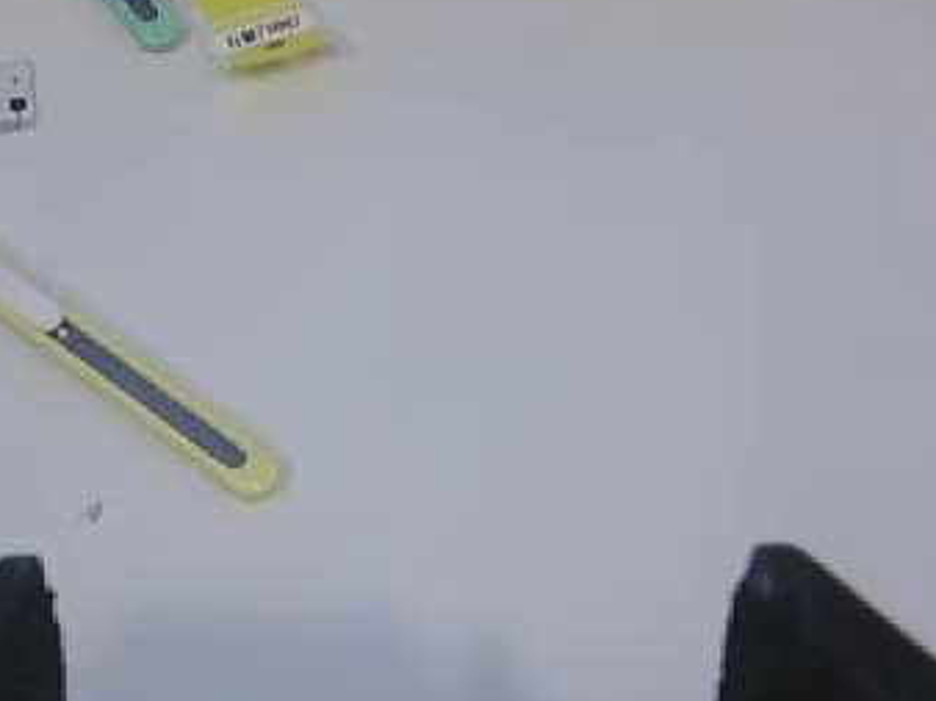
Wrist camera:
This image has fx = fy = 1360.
<question>Is the yellow knife near (106, 369) positioned less than 60 cm from the arm's fingertips?</question>
<answer>yep</answer>
